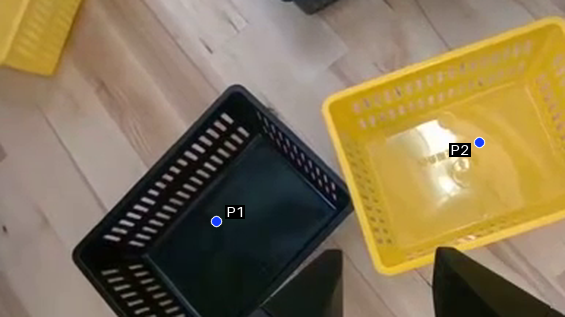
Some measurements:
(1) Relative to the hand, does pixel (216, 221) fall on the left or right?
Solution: left
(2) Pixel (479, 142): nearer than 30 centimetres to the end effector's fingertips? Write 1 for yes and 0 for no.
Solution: 1
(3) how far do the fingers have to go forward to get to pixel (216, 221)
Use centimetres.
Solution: 22.1 centimetres
